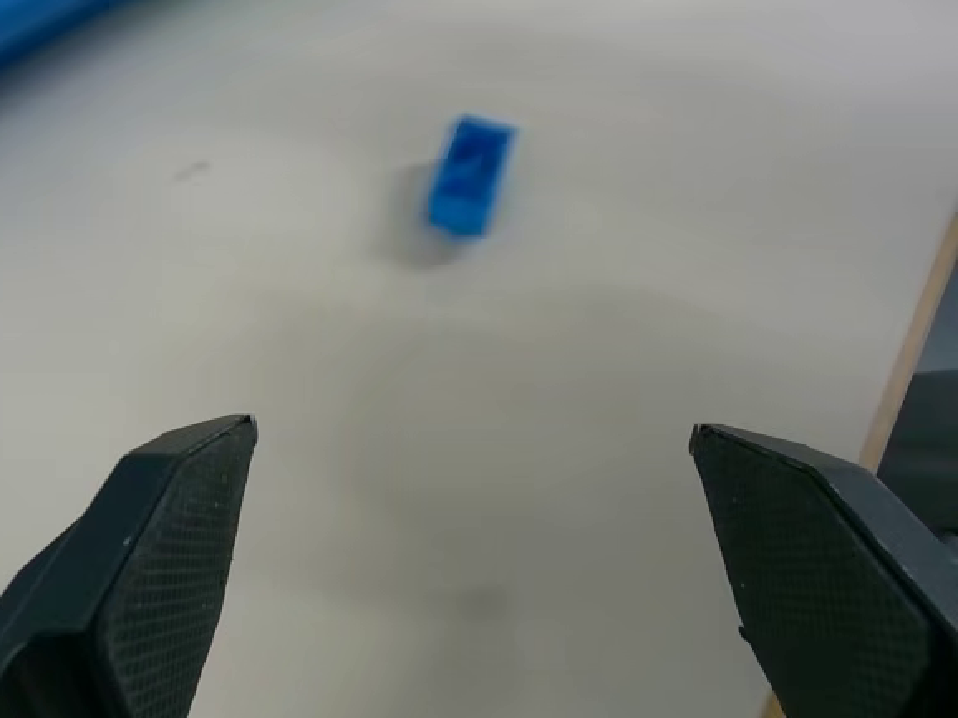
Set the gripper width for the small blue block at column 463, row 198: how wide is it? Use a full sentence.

The real-world width of the small blue block at column 463, row 198 is close to 1.6 cm.

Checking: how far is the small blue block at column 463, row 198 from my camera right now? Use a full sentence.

Measured from the camera, the small blue block at column 463, row 198 is 16.4 cm away.

